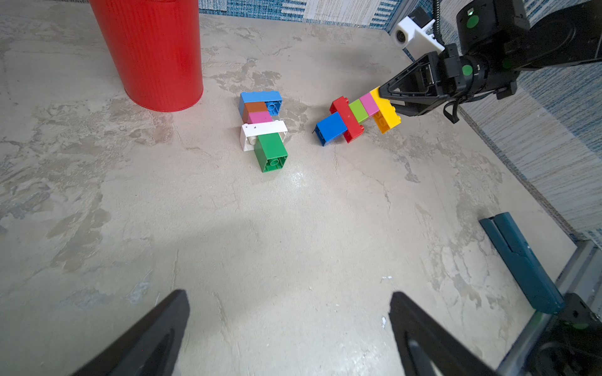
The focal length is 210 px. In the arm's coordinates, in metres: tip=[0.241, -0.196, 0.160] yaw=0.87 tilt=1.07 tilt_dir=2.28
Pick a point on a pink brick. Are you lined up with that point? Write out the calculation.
Pink brick: pixel (256, 116)
Going straight down, the gripper lands at: (250, 316)
Gap right in the picture ≈ -0.021 m, ignoring height (the point only appears right of the landing spot because of the viewpoint)
Gap up in the picture ≈ 0.227 m
Picture right, in the arm's axes = (cos(yaw), sin(yaw)) = (cos(0.87), sin(0.87)) = (0.645, 0.764)
Picture up, in the arm's axes = (-sin(yaw), cos(yaw)) = (-0.764, 0.645)
Move = gap right * picture right + gap up * picture up = -0.021 * (0.645, 0.764) + 0.227 * (-0.764, 0.645) = (-0.187, 0.130) m
Goal = tip + move = (0.241, -0.196) + (-0.187, 0.130) = (0.054, -0.066) m
Length of the move = sqrt((-0.187)^2 + 0.130^2) = 0.228 m
Lined up (within 0.02 m)? 0.228 >= 0.02, so no
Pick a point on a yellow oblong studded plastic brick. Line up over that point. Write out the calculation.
Yellow oblong studded plastic brick: pixel (387, 119)
Going straight down, the gripper lands at: (250, 316)
Gap right in the picture ≈ 0.183 m
Gap up in the picture ≈ 0.253 m
Picture right, in the arm's axes = (cos(yaw), sin(yaw)) = (cos(0.87), sin(0.87)) = (0.645, 0.764)
Picture up, in the arm's axes = (-sin(yaw), cos(yaw)) = (-0.764, 0.645)
Move = gap right * picture right + gap up * picture up = 0.183 * (0.645, 0.764) + 0.253 * (-0.764, 0.645) = (-0.075, 0.303) m
Goal = tip + move = (0.241, -0.196) + (-0.075, 0.303) = (0.166, 0.107) m
Length of the move = sqrt((-0.075)^2 + 0.303^2) = 0.312 m
Lined up before moving (within 0.02 m)? 0.312 >= 0.02, so no
